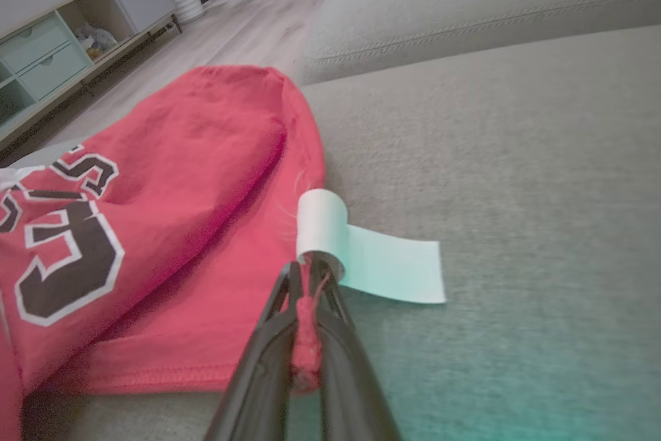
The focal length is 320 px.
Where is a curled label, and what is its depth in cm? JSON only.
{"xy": [367, 252], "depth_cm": 11.7}
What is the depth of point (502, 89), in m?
0.172
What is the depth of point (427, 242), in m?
0.118
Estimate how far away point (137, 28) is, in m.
2.174
